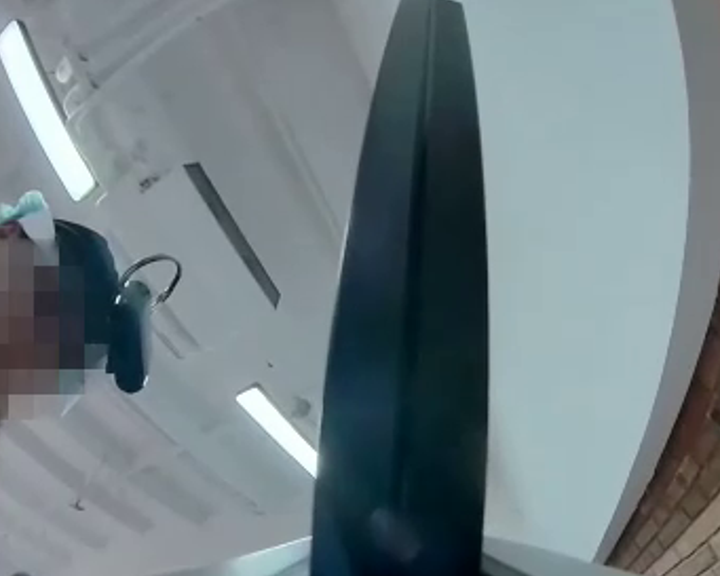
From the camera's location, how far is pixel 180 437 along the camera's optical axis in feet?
8.388

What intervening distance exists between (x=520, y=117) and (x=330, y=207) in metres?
1.437

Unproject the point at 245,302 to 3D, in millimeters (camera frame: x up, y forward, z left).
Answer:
(-65, 1747, 627)

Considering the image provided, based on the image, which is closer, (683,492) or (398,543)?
(398,543)

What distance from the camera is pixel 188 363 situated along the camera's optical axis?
227.6 cm

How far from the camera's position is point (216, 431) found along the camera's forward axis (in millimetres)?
2546

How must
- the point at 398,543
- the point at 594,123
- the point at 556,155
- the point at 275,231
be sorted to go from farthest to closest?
the point at 275,231, the point at 556,155, the point at 594,123, the point at 398,543

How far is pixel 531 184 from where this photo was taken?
615 millimetres

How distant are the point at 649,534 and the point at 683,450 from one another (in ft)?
1.560

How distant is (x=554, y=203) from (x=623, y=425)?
47.1 cm

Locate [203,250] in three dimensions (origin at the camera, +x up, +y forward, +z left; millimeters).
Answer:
(217, 1610, 791)

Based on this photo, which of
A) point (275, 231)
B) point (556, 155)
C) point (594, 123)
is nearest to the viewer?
point (594, 123)

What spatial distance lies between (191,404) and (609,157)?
2927 mm

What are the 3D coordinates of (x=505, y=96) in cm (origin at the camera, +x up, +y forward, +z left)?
(39.7, 58.1, -27.0)

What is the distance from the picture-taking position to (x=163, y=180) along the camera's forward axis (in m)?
1.477

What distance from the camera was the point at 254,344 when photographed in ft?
7.360

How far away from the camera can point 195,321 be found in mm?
1748

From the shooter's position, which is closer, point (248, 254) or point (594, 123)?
point (594, 123)

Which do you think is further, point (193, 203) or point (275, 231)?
point (275, 231)

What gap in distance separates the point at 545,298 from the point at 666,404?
36.6cm

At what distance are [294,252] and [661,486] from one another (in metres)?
2.043

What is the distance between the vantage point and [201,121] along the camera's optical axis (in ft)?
5.440

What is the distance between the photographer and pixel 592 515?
2.240 ft
